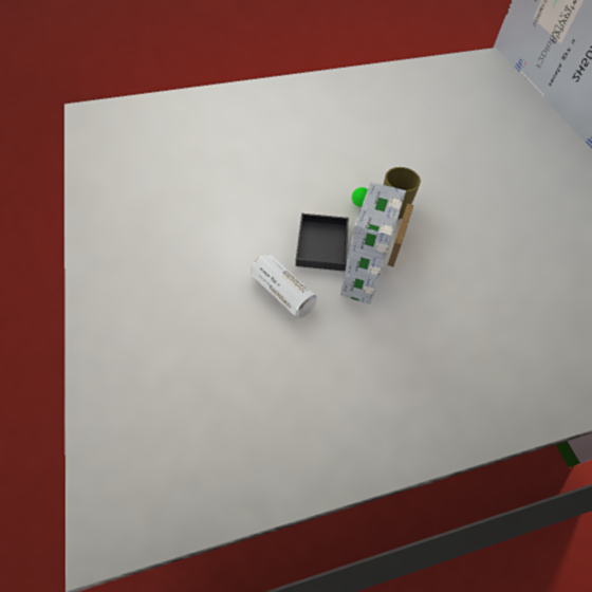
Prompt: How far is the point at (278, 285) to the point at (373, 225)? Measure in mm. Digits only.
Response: 212

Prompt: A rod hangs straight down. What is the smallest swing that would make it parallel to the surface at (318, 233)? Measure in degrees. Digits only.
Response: 90

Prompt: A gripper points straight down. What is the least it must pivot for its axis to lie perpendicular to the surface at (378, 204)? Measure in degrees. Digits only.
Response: 0

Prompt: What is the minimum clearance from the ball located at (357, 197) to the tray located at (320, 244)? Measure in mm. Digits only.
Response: 48

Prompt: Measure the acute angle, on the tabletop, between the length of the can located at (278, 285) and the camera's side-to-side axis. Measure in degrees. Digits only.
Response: 47

